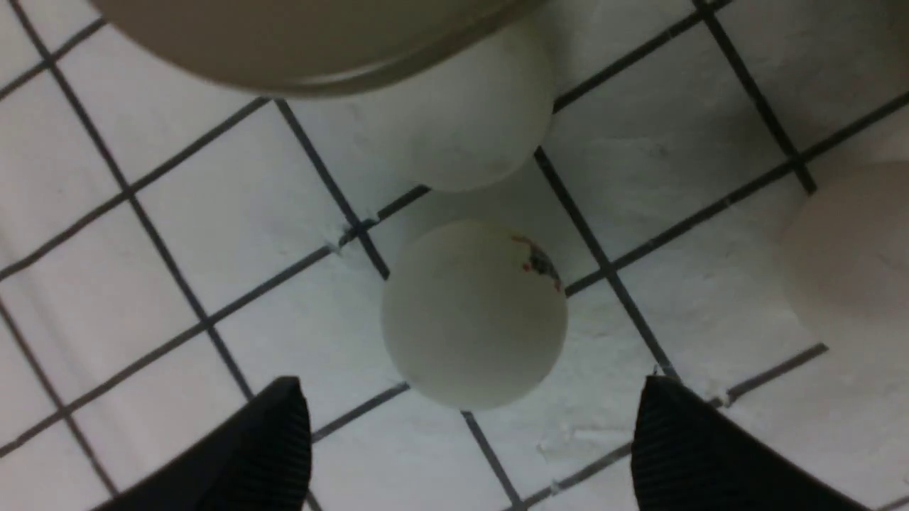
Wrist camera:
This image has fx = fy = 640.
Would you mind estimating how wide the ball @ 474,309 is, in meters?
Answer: 0.037 m
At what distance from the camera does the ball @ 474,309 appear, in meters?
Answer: 0.116 m
